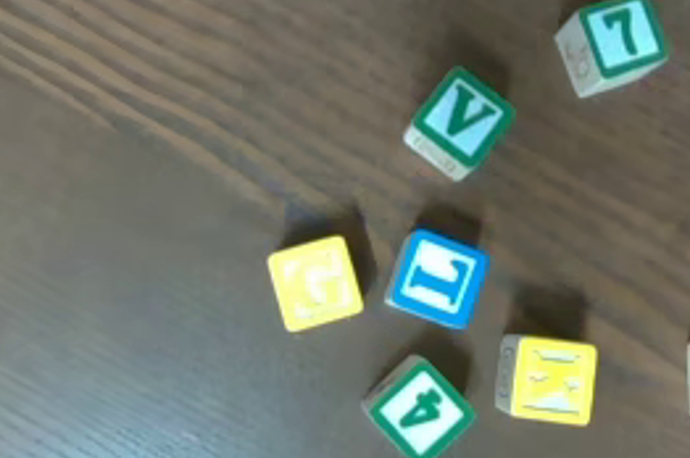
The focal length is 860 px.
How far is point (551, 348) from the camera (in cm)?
32.2
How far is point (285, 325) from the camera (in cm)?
35.0
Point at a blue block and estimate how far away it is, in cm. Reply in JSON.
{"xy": [433, 277], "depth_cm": 32.3}
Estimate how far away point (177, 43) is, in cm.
35.9
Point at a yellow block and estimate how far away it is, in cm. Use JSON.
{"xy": [317, 282], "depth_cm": 32.2}
